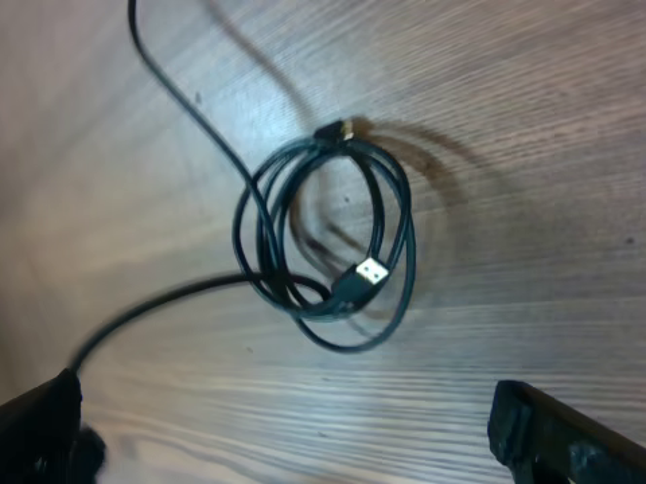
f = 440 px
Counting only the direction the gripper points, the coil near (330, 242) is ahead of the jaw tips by 0.214 m.
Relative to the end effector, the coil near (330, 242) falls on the right.
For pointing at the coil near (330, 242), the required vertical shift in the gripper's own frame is down.
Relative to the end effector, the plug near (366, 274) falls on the right.
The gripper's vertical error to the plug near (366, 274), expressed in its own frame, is 0.073 m down.
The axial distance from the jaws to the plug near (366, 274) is 0.189 m.
